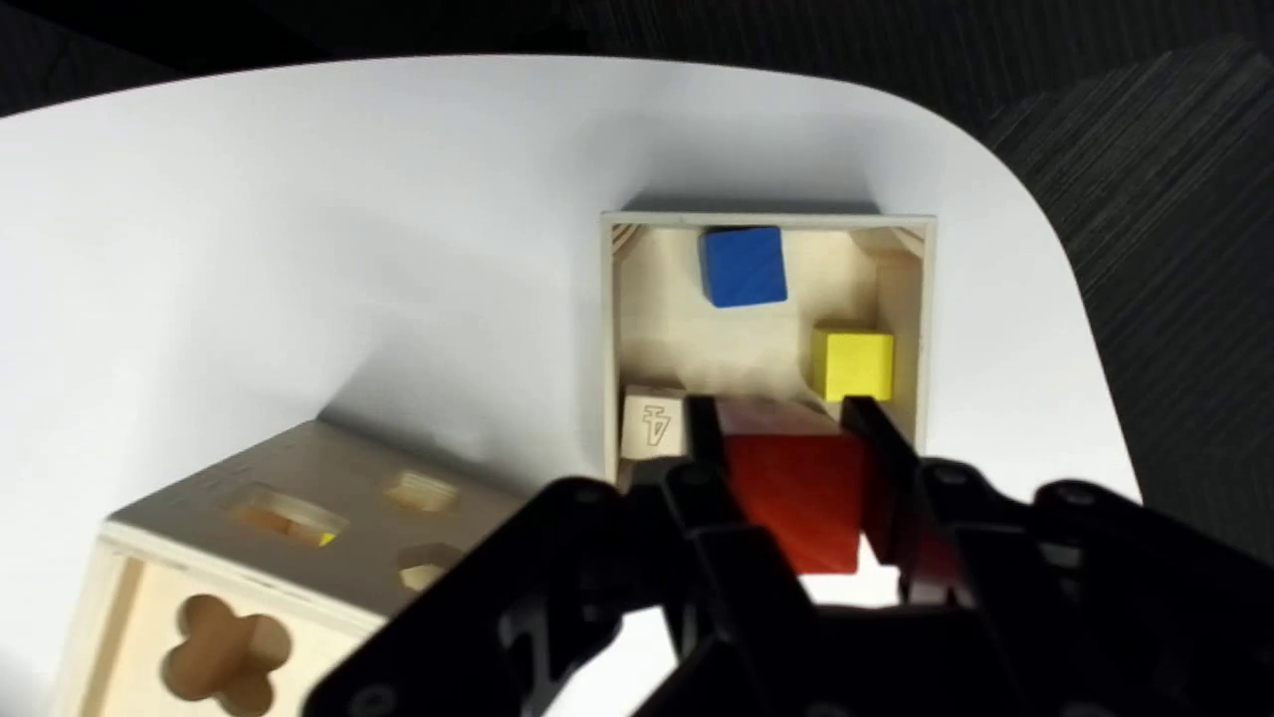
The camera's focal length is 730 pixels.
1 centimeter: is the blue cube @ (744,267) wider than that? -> Yes.
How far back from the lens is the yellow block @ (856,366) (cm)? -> 32.7 centimeters.
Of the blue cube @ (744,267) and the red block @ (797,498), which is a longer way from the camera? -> The blue cube.
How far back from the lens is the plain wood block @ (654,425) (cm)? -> 32.6 centimeters.
